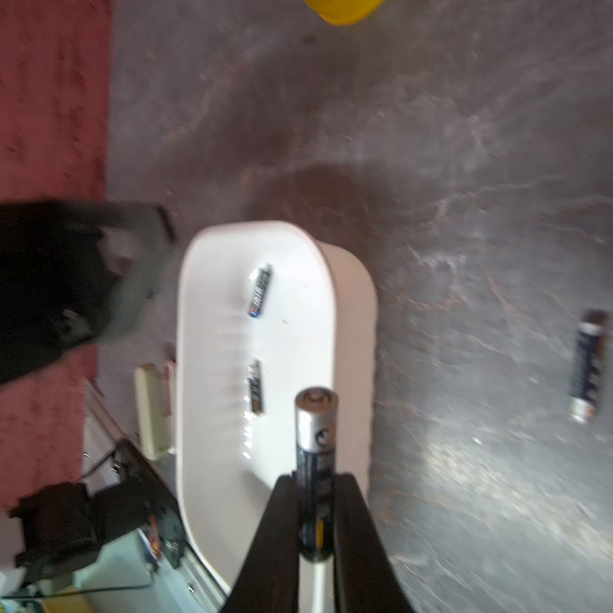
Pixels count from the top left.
the battery at column 314, row 401 length (centimetres): 4
